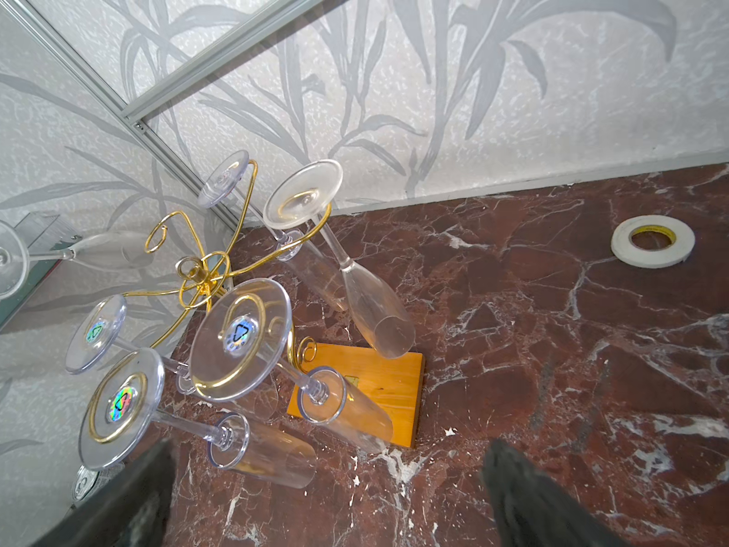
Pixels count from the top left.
From where the picture was taken, point (365,495) is about 0.413 m away.
Out of point (154,398) and point (115,183), the one further from the camera is point (115,183).
The camera is separated from point (108,40) by 0.565 m.
Of point (658,410) and point (19,519), the one nearer the lens is point (658,410).
